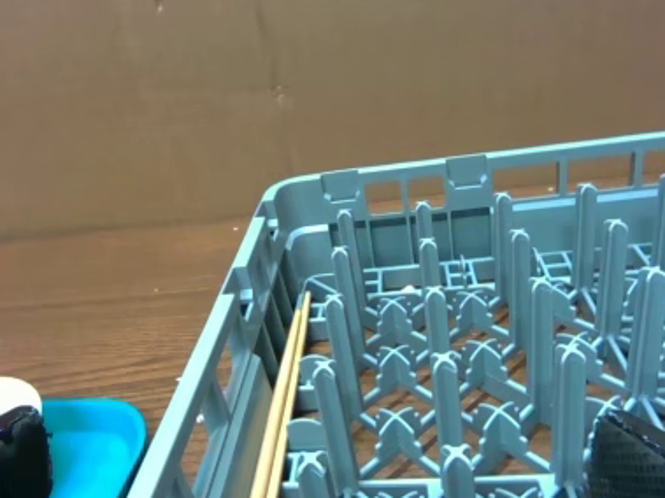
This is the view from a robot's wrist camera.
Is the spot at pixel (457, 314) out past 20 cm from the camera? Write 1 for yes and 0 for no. 1
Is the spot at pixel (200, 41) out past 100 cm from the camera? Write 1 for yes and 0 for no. 0
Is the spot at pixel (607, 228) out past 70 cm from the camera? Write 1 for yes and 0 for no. 0
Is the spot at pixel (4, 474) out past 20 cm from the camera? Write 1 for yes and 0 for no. 0
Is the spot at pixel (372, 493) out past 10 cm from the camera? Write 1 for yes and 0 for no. 1
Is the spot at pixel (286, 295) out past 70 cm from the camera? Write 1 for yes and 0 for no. 0
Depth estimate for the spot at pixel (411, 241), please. 43.9 cm
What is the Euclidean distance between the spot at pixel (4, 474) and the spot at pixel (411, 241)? 37.6 cm
